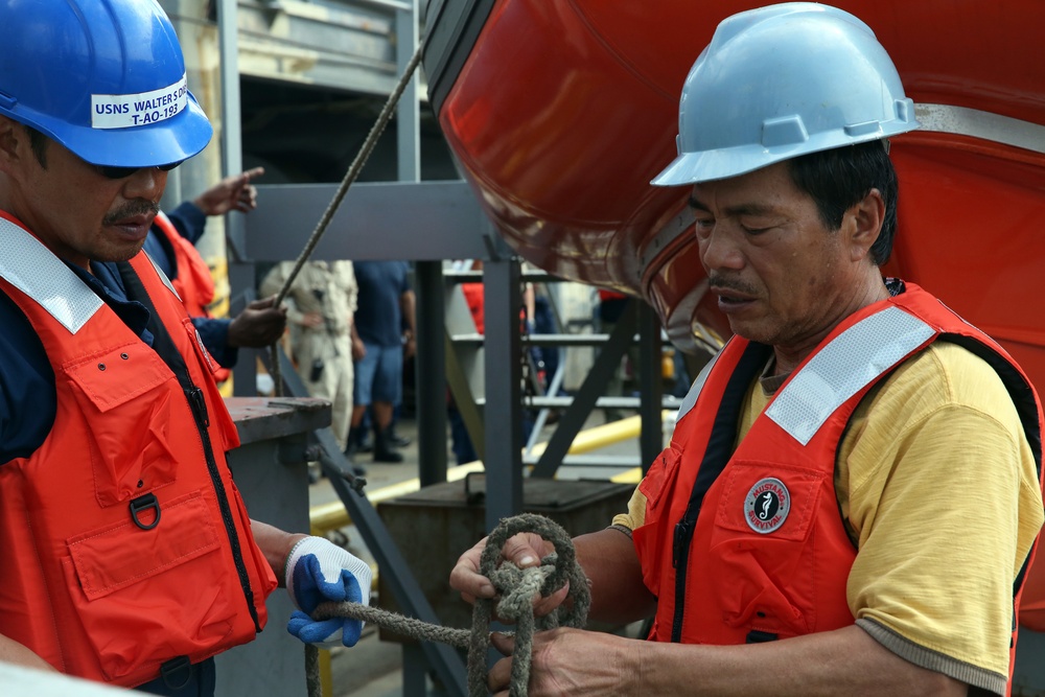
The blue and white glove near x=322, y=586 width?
0.09 m.
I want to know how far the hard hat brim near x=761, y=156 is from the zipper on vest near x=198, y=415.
0.71 m.
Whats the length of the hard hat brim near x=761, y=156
0.28 m.
